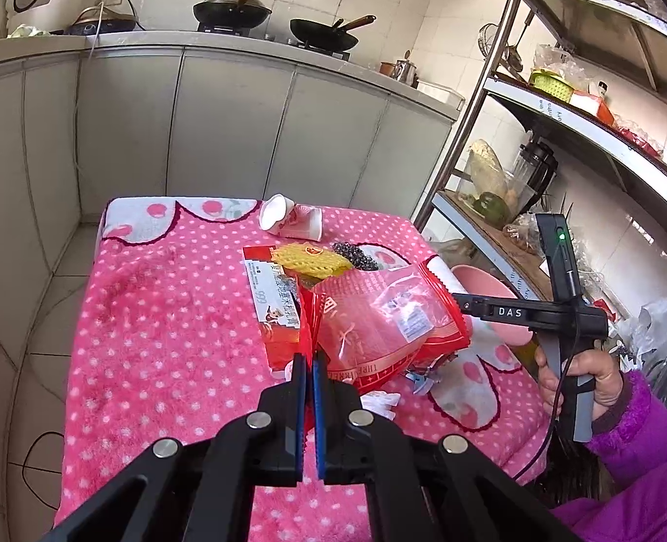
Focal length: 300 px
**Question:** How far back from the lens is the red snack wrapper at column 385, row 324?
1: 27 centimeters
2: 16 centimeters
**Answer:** 2

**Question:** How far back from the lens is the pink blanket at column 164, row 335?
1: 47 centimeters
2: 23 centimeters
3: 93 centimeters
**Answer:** 2

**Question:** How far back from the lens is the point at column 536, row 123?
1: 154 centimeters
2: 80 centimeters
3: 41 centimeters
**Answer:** 2

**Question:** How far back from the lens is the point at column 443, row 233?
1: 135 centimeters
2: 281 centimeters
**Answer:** 1

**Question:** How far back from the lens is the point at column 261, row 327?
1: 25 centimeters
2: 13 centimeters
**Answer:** 1

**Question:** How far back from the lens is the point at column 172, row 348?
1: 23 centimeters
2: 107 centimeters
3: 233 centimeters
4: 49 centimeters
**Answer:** 1

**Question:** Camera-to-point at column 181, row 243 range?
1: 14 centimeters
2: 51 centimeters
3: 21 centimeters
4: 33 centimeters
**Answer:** 4

